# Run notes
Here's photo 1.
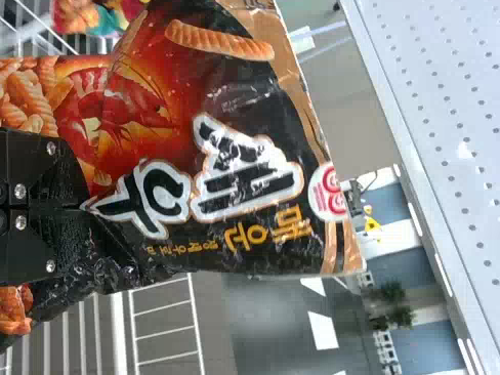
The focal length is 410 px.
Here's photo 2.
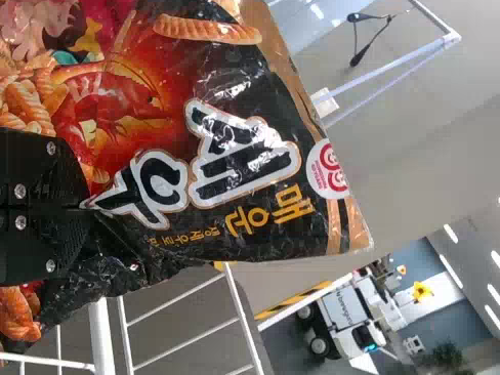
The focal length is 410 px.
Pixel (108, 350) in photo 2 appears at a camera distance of 24.2 cm.
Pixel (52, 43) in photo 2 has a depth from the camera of 29.7 cm.
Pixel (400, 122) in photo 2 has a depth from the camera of 136.4 cm.
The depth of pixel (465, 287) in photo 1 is 33.9 cm.
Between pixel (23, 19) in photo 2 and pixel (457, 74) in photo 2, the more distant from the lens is pixel (457, 74) in photo 2.
